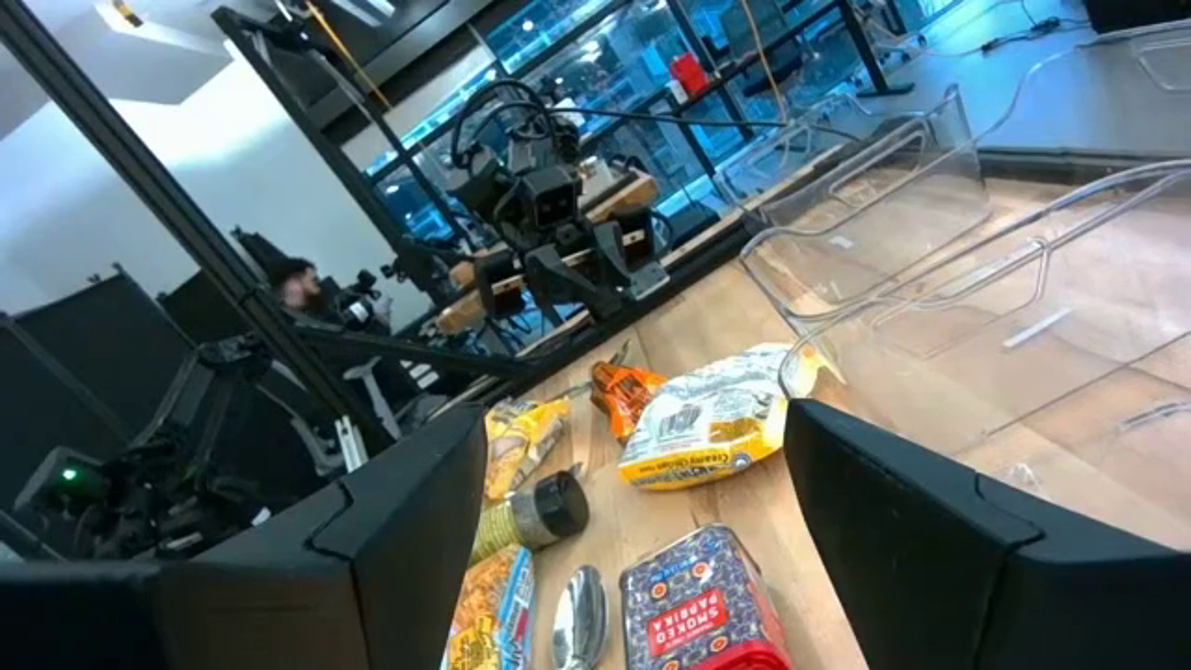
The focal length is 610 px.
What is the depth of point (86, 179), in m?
3.21
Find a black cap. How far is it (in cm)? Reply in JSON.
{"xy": [561, 501], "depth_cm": 43.8}
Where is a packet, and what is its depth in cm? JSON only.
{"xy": [709, 430], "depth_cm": 38.8}
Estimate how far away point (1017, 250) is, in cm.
42.0
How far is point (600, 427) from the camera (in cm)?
57.7
